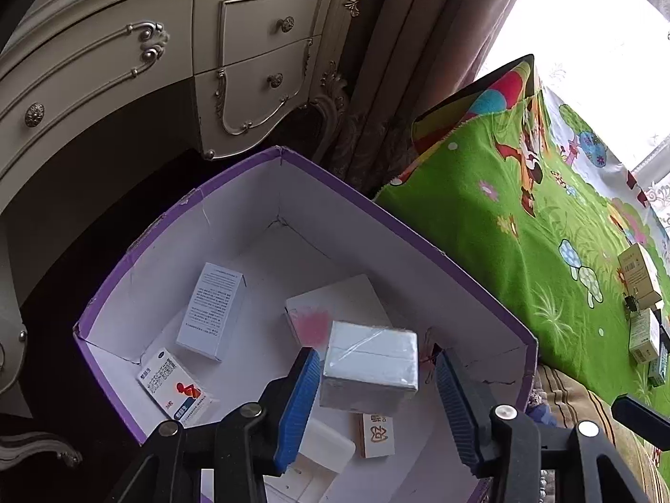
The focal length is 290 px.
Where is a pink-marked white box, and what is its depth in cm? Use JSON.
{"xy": [334, 310], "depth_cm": 27.3}
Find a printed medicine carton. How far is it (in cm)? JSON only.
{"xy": [212, 310], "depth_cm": 23.3}
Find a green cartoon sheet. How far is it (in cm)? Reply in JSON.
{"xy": [524, 258], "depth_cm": 27.7}
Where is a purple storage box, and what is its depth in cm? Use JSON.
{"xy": [477, 303], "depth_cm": 24.3}
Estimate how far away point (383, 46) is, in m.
0.472
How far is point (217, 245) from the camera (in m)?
0.259
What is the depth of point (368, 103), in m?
0.603
